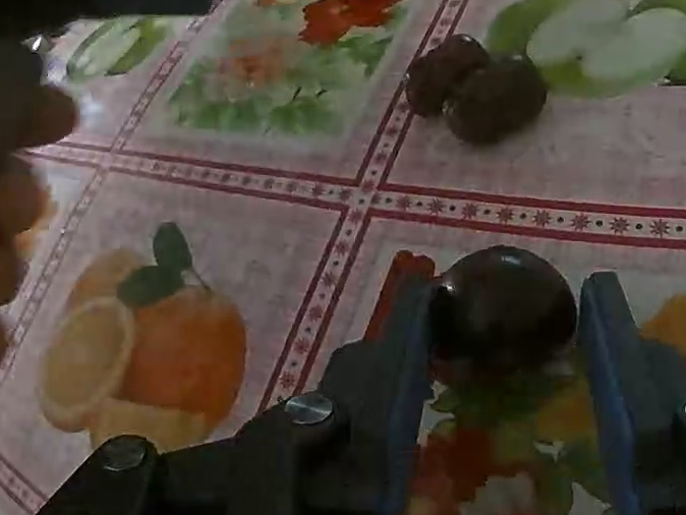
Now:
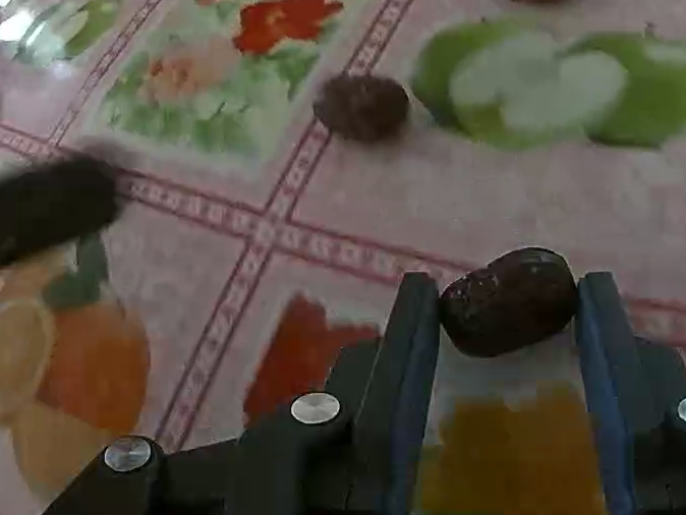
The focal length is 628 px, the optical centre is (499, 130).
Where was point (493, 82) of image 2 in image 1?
[568, 42]
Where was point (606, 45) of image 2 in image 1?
[668, 1]
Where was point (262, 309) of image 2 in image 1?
[365, 271]
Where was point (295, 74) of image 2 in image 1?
[369, 56]
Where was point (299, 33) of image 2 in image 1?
[367, 20]
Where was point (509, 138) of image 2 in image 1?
[592, 87]
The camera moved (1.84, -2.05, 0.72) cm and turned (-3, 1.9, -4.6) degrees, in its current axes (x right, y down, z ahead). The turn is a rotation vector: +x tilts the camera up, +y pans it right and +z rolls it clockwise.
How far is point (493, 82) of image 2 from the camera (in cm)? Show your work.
Same point in image 1: (568, 42)
Lens distortion: small
With the camera's turn undone = (568, 42) rotated by (3, -1.9, 4.6) degrees = (556, 14)
Parallax in y = 14 - 82 = -68 px
Pixels from centre = 14 - 130 = -116 px
Depth = (focal length * move down - pixels from centre * move ahead) / parallax = (628 * (-2.05) - (-116) * 0.72) / (-68) = (-1287.4 - (-83.52)) / (-68) = -1203.88 / (-68) = 17.7 cm
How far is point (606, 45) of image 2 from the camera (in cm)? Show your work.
Same point in image 1: (668, 1)
Lens distortion: too large to triangulate
Depth by eye: about 17.5 cm
